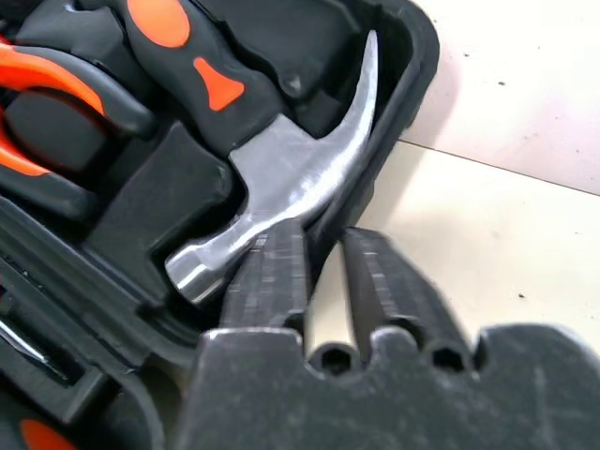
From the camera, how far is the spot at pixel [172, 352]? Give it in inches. 4.2
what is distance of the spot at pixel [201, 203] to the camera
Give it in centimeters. 12.2
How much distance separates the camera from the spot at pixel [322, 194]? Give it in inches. 4.4
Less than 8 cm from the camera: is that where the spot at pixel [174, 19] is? No
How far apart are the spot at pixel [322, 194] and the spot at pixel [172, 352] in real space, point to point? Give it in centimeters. 6.4
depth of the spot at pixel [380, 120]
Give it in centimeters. 11.7
